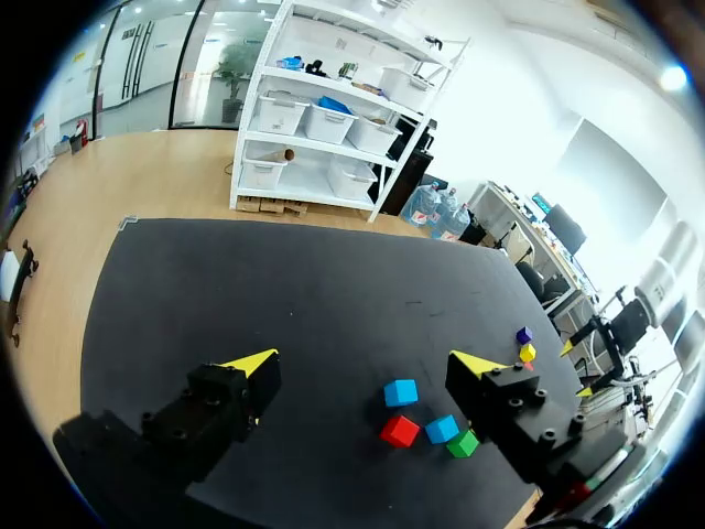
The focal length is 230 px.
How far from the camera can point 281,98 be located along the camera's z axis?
0.960 meters

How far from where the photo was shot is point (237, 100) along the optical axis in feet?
6.336

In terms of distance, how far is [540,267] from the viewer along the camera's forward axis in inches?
97.28

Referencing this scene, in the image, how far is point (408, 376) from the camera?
11.94 inches

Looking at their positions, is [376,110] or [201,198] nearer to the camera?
[201,198]

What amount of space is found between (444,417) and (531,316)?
0.552m

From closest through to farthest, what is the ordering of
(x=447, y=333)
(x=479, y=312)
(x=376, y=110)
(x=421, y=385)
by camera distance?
(x=421, y=385)
(x=447, y=333)
(x=479, y=312)
(x=376, y=110)

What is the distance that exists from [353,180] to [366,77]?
75.4 centimetres

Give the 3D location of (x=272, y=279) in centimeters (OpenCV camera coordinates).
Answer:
(-13.1, 1.4, 31.9)

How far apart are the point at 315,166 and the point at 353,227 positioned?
616 mm

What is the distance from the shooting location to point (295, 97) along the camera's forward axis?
106.9 cm

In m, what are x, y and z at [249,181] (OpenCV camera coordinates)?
(-0.737, -0.573, 1.302)

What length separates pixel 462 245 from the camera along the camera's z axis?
2.210ft

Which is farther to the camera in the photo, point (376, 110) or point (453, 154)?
point (453, 154)

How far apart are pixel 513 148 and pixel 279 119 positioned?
2.694m

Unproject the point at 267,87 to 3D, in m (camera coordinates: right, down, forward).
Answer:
(-0.664, -1.262, 1.138)

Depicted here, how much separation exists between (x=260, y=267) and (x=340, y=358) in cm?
17.6

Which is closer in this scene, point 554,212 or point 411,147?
point 411,147

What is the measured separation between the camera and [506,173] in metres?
2.423

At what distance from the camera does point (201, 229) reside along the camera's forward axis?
312 mm

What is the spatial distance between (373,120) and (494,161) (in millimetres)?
1783

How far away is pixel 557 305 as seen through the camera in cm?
183.3

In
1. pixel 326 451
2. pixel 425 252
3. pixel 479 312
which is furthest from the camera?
pixel 425 252
